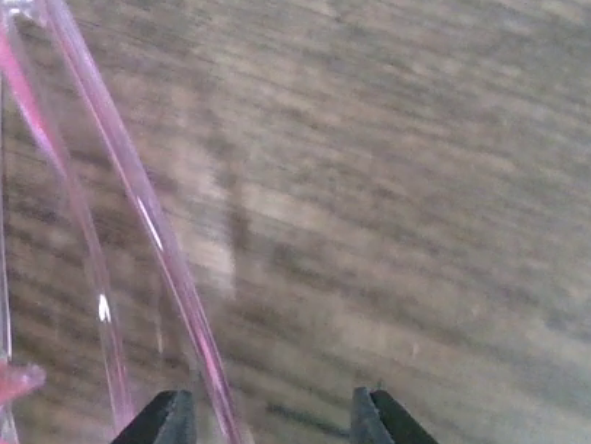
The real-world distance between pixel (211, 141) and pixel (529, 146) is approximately 5.3 cm.
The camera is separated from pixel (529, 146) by 9.5 cm.
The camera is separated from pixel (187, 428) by 9.4 cm.
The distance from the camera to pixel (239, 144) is 9.9 cm.
